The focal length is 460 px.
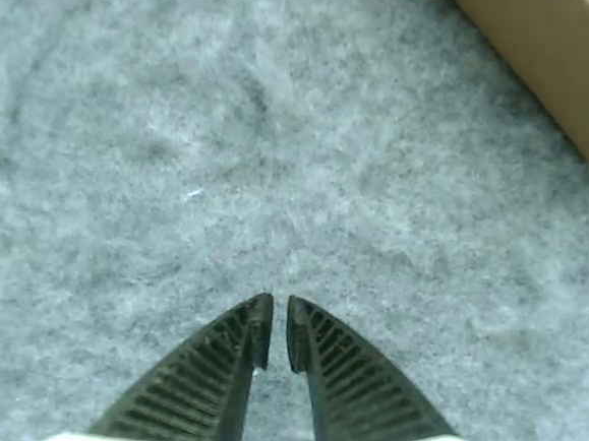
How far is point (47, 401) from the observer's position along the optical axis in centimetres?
14.2

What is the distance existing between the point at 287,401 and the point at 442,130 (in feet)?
0.316

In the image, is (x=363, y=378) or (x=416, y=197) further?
(x=416, y=197)

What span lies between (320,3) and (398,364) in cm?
12.0

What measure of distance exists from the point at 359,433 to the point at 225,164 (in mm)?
95

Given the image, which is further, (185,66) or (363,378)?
(185,66)

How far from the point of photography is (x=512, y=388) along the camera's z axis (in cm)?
13.1

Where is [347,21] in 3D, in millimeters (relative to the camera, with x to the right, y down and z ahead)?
(18, -67, 154)

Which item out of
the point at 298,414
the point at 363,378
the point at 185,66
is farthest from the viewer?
the point at 185,66

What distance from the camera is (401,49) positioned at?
0.494ft

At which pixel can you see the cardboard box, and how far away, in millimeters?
(555, 50), 122 millimeters

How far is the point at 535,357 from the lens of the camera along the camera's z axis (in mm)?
132

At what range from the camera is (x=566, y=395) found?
13.0 centimetres

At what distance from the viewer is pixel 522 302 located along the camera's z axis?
0.135 m

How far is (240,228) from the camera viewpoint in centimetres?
14.6

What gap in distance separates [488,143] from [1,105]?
161mm

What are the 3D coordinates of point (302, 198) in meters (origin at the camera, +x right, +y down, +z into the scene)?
(0.003, -0.007, 0.145)

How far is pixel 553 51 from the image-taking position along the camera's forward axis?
4.85 inches
